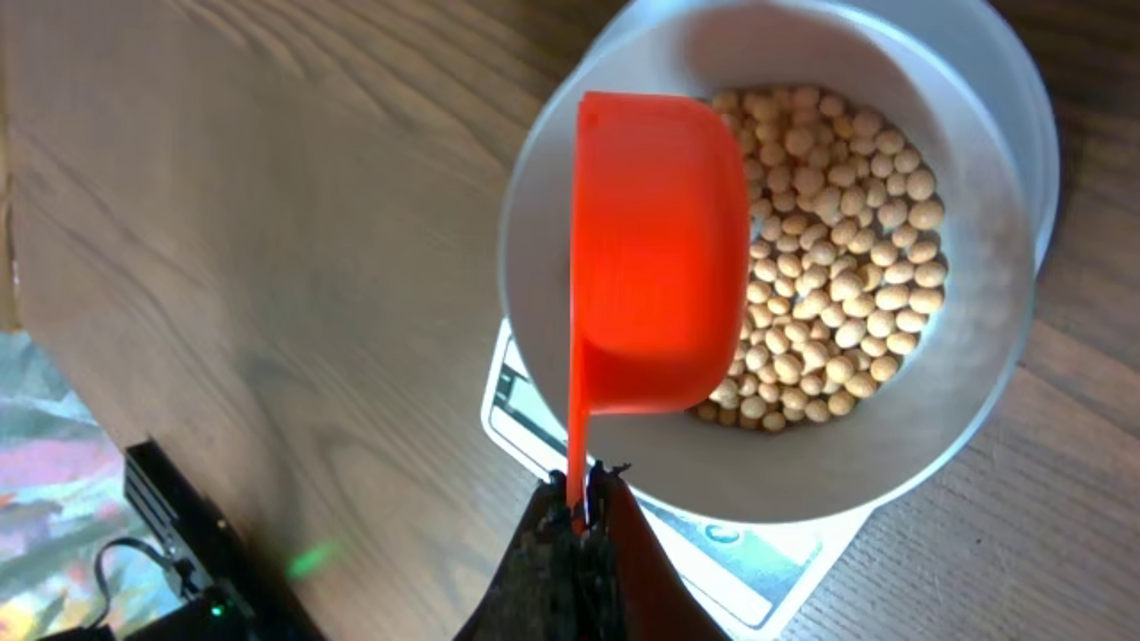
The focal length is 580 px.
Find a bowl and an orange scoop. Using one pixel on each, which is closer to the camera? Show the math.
Bowl: pixel (809, 472), depth ≈ 14.2 cm
Orange scoop: pixel (659, 243), depth ≈ 9.1 cm
Depths: 9.1 < 14.2
Closer to the camera: orange scoop
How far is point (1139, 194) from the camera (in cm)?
15.1
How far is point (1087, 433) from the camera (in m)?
0.164
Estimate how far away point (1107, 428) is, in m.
0.162
